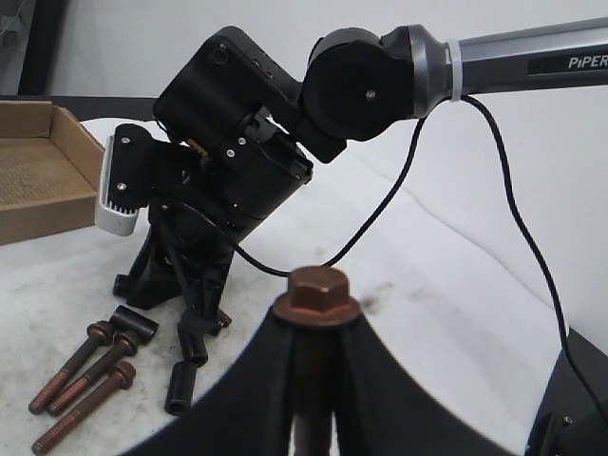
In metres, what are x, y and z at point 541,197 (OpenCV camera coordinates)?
(0.343, -0.015, 0.687)

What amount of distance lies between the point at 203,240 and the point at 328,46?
6.29 inches

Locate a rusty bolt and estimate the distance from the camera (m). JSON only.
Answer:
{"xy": [316, 294], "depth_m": 0.103}

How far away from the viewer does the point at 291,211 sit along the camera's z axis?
628 millimetres

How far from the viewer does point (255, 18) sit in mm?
899

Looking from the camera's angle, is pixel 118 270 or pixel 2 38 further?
pixel 2 38

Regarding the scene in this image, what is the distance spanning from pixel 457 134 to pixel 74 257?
0.569 metres

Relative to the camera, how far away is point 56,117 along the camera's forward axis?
0.508m

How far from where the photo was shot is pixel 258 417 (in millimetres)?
69

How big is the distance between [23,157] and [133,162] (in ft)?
0.837

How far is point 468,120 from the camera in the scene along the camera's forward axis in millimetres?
720

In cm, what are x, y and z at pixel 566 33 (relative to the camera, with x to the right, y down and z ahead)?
(16.0, -10.6, 28.9)

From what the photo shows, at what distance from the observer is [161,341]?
374mm

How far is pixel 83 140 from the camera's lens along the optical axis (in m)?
0.491

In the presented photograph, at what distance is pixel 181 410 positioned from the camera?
0.329 meters

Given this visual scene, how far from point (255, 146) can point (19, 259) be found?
0.746ft

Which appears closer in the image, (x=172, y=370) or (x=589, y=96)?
(x=172, y=370)
